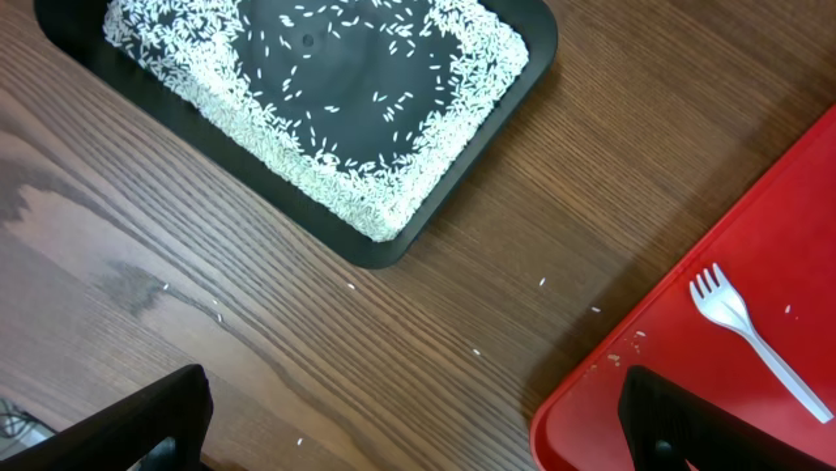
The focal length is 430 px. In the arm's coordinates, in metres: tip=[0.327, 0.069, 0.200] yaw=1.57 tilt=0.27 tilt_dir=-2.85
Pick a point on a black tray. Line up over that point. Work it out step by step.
Black tray: at (71, 18)
Going straight down, the gripper lands at: (441, 227)
Error right in the picture ≈ -0.238 m
Error up in the picture ≈ 0.133 m
Picture right, in the arm's axes = (cos(yaw), sin(yaw)) = (cos(1.57), sin(1.57)) = (0.001, 1.000)
Picture up, in the arm's axes = (-sin(yaw), cos(yaw)) = (-1.000, 0.001)
Move = error right · picture right + error up · picture up = -0.238 · (0.001, 1.000) + 0.133 · (-1.000, 0.001) = (-0.133, -0.238) m
New position = tip + move = (0.327, 0.069) + (-0.133, -0.238) = (0.194, -0.169) m
Length of the move = √((-0.133)² + (-0.238)²) = 0.273 m
Already lined up (within 0.02 m)? 0.273 ≥ 0.02, so no
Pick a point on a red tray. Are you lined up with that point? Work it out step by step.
Red tray: at (771, 242)
Going straight down, the gripper lands at: (441, 227)
Error right in the picture ≈ 0.222 m
Error up in the picture ≈ -0.004 m
Picture right, in the arm's axes = (cos(yaw), sin(yaw)) = (cos(1.57), sin(1.57)) = (0.001, 1.000)
Picture up, in the arm's axes = (-sin(yaw), cos(yaw)) = (-1.000, 0.001)
Move = error right · picture right + error up · picture up = 0.222 · (0.001, 1.000) + (-0.004) · (-1.000, 0.001) = (0.004, 0.222) m
New position = tip + move = (0.327, 0.069) + (0.004, 0.222) = (0.331, 0.291) m
Length of the move = √(0.004² + 0.222²) = 0.222 m
Lined up (within 0.02 m)? 0.222 ≥ 0.02, so no
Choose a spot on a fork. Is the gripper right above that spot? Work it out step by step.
Fork: at (719, 300)
Going straight down, the gripper lands at: (441, 227)
Error right in the picture ≈ 0.193 m
Error up in the picture ≈ -0.045 m
Picture right, in the arm's axes = (cos(yaw), sin(yaw)) = (cos(1.57), sin(1.57)) = (0.001, 1.000)
Picture up, in the arm's axes = (-sin(yaw), cos(yaw)) = (-1.000, 0.001)
Move = error right · picture right + error up · picture up = 0.193 · (0.001, 1.000) + (-0.045) · (-1.000, 0.001) = (0.045, 0.193) m
New position = tip + move = (0.327, 0.069) + (0.045, 0.193) = (0.372, 0.262) m
Length of the move = √(0.045² + 0.193²) = 0.198 m
Lined up (within 0.02 m)? 0.198 ≥ 0.02, so no
